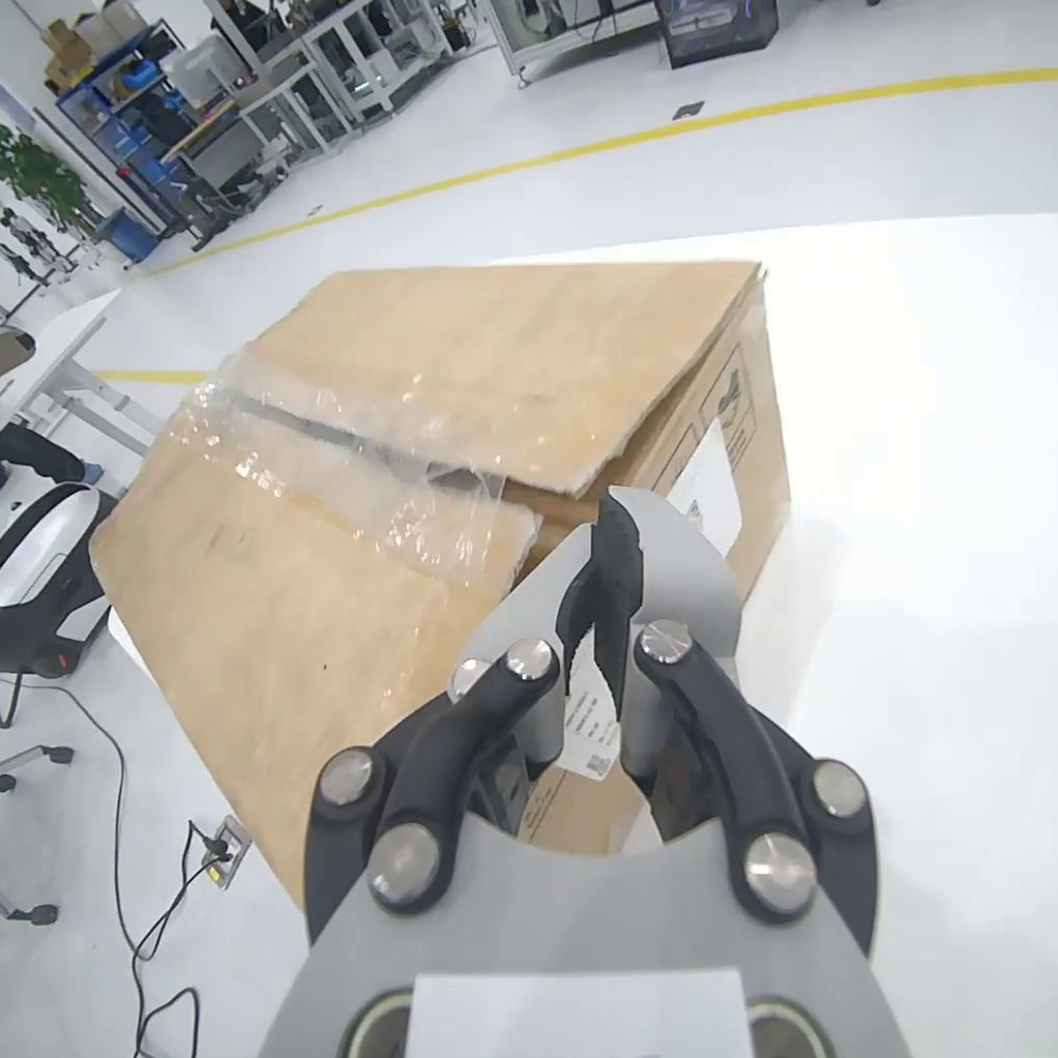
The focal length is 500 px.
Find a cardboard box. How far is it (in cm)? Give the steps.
Location: (284, 636)
Endpoints: (164, 690), (760, 283)
Size in the image = sqrt((760 - 164)^2 + (690 - 283)^2) = 722 px
True size: about 27.2 cm
Distance from the camera = focal length * true size / size in the image = 500 * 27.2 / 722 = 18.8 cm
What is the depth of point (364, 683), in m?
0.15
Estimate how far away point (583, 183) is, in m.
2.00
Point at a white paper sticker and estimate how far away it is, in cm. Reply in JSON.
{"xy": [702, 491], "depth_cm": 18.5}
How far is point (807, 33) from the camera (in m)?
1.98
